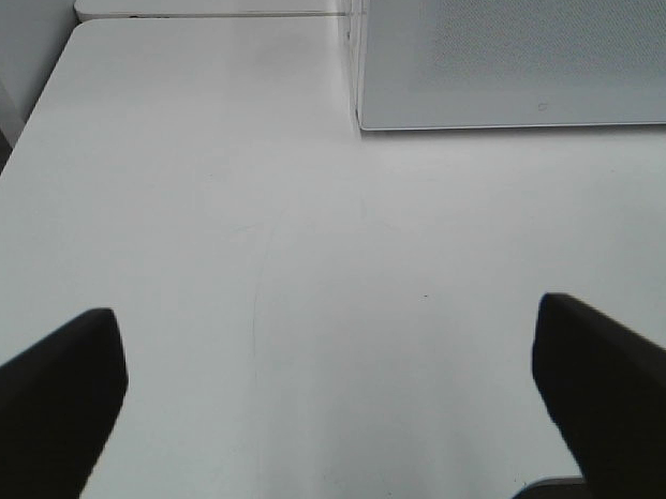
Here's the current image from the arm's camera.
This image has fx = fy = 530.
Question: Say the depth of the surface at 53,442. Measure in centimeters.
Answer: Estimated at 9.4 cm.

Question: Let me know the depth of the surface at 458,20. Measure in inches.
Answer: Depth: 17.0 in.

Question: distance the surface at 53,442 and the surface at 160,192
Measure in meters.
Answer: The distance is about 0.418 m.

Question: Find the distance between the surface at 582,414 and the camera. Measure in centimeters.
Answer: 10.6 cm.

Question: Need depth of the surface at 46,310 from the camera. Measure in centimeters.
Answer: The depth is 40.9 cm.

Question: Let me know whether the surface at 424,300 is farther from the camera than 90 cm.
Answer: no

